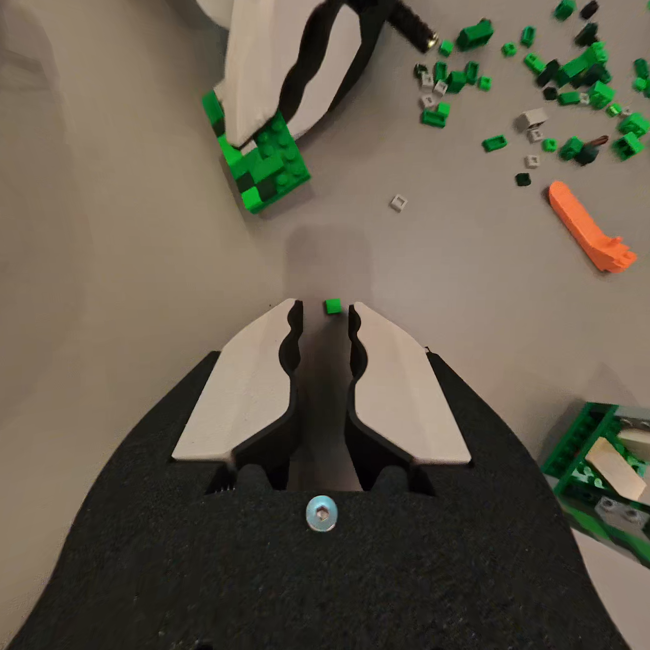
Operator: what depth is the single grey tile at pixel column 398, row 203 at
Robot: 168mm
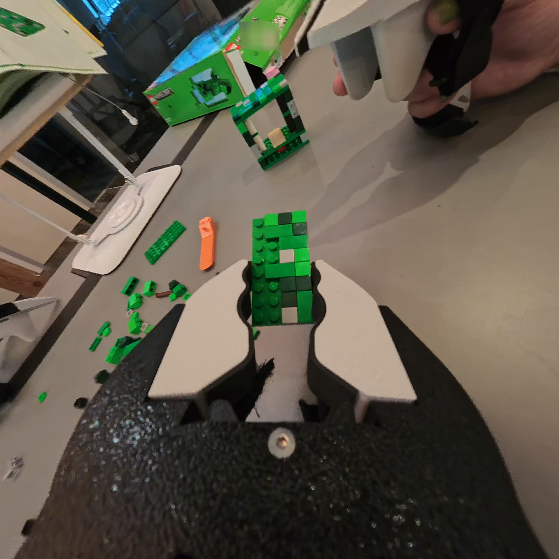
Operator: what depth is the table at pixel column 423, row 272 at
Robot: 151mm
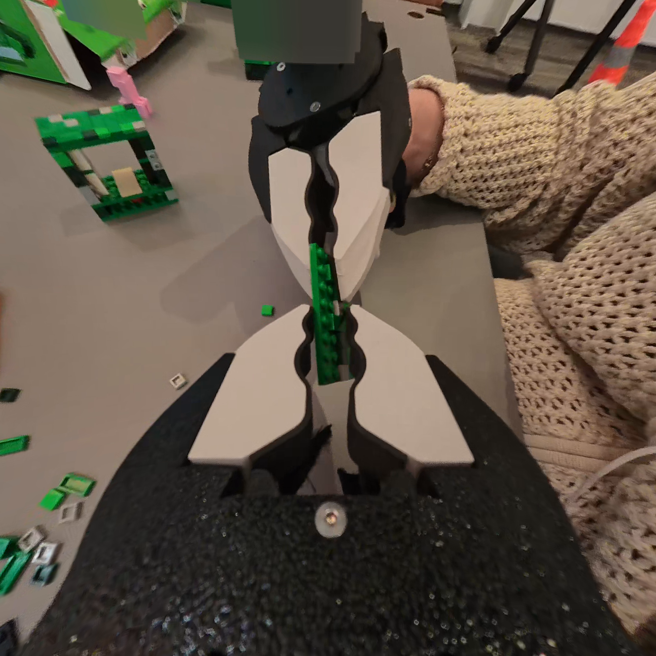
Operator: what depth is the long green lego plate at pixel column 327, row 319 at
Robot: 123mm
